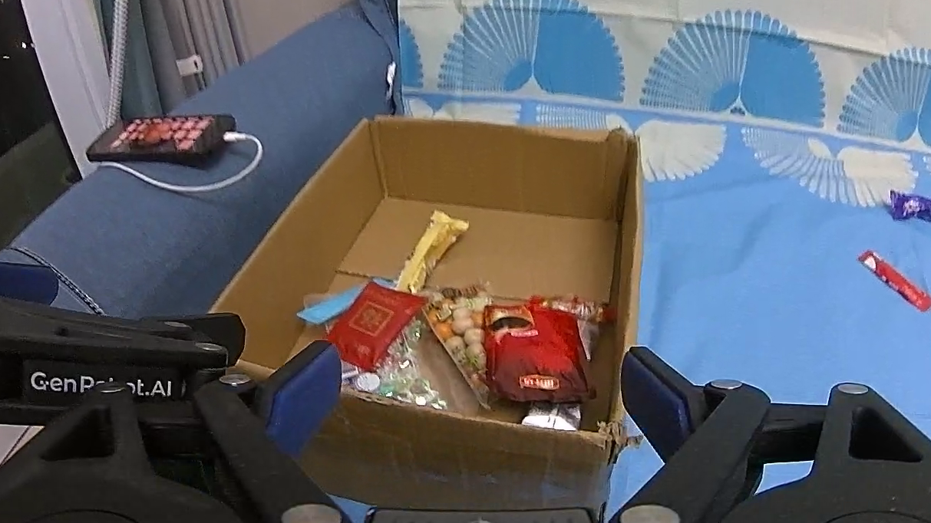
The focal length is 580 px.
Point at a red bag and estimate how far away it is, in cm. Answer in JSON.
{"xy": [536, 356], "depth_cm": 40.6}
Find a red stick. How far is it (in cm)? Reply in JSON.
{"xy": [899, 280], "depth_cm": 49.7}
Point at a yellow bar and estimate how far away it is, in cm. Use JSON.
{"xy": [433, 245], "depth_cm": 53.3}
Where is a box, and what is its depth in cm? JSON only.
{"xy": [410, 417], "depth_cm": 30.2}
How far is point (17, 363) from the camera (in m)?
0.10
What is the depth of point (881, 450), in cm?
7.0
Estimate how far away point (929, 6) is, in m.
0.60
